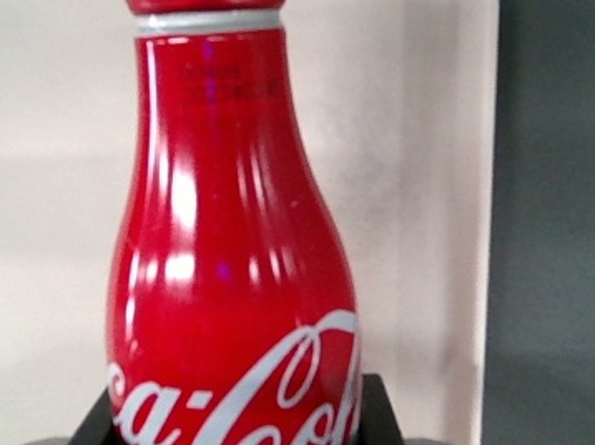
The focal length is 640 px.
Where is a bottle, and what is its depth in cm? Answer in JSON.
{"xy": [233, 342], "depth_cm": 10.4}
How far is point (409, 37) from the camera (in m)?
0.185
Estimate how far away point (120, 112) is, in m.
0.201
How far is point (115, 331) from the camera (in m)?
0.115
